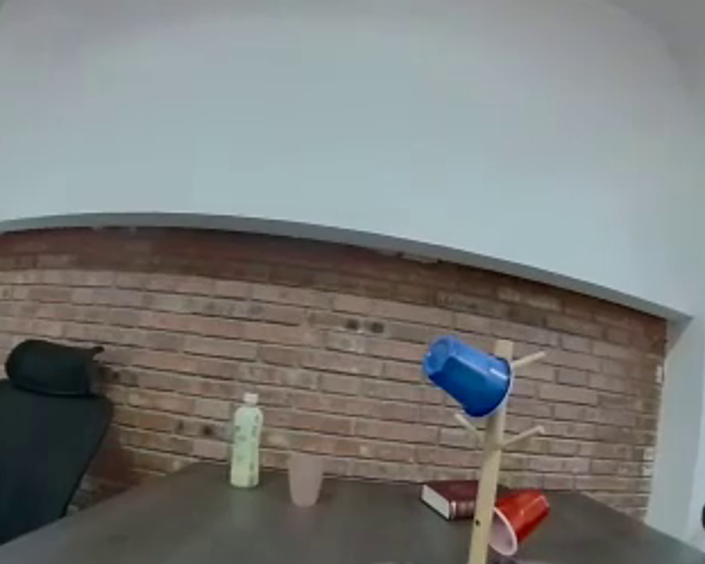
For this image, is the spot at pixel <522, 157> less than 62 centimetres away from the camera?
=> No
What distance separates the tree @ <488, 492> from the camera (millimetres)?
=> 305 millimetres
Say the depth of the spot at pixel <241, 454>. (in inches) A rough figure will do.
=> 29 inches
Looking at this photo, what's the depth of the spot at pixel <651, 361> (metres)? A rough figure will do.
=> 0.91 metres
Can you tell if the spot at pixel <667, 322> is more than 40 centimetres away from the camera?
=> Yes
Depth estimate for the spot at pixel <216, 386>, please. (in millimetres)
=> 980 millimetres
